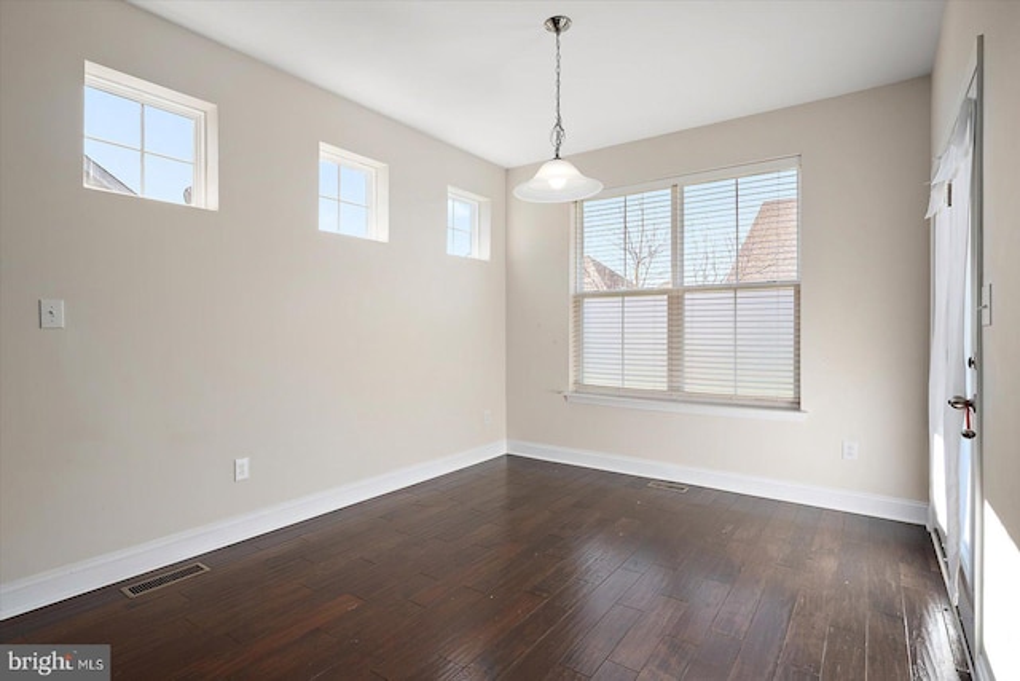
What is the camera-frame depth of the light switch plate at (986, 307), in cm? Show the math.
Edge pixels: (986, 282), (985, 327)
Real size across the view ≈ 15.0 cm
Apparent size = √((986 − 985)² + (327 − 282)²) = 45 px
Focal length ≈ 520 px
Distance from the camera = focal length × real size / apparent size = 520 × 15.0 / 45 = 173.3 cm
